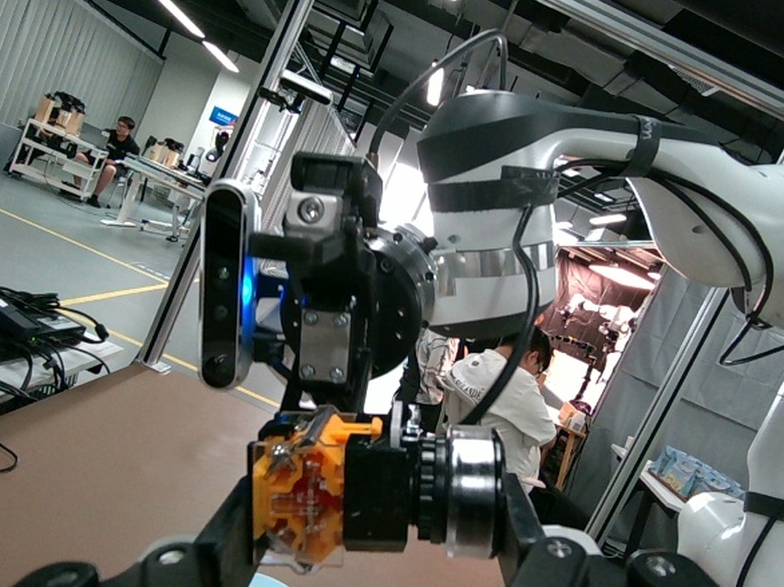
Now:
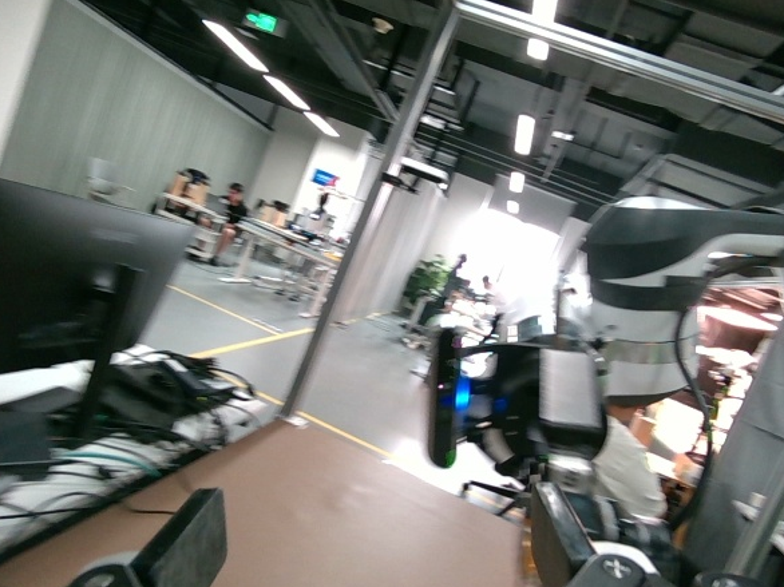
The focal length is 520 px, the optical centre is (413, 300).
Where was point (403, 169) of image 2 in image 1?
[283, 83]
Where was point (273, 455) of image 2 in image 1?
[124, 403]
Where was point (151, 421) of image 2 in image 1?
out of view
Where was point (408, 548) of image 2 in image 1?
hidden
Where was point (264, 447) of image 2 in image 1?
[113, 394]
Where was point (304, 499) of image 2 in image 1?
[155, 450]
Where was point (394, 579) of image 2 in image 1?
hidden
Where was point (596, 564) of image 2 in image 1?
on the gripper
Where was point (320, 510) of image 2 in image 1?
[173, 461]
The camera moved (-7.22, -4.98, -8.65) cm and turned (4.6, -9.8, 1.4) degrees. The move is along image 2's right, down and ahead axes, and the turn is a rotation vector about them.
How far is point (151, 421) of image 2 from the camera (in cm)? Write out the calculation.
Match in image 1: out of view, so can't triangulate
Depth by eye: about 103.4 cm
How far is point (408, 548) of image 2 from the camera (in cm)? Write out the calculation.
Match in image 1: hidden, so can't triangulate
Depth by eye: about 102.5 cm
